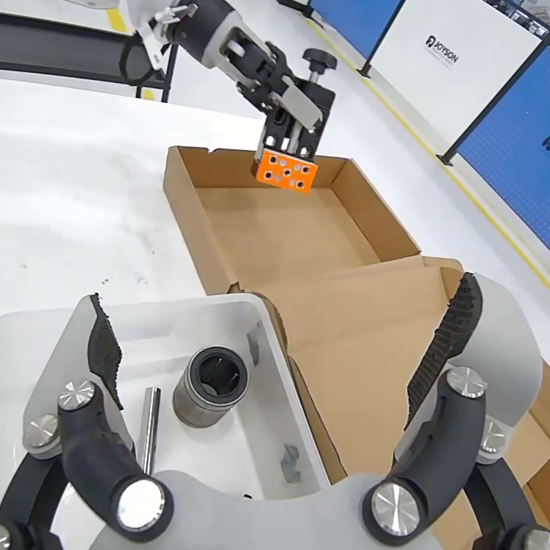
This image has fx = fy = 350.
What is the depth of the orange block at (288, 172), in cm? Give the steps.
Real span ≈ 6.3 cm
Edges: (256, 163), (313, 180)
Span in the image = √((313 − 256)² + (180 − 163)²) = 59 px
Depth = focal length × real span ÷ span in the image = 350 × 6.3 ÷ 59 = 37.4 cm
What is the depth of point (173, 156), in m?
0.431
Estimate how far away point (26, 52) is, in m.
1.046
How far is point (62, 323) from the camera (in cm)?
24.5
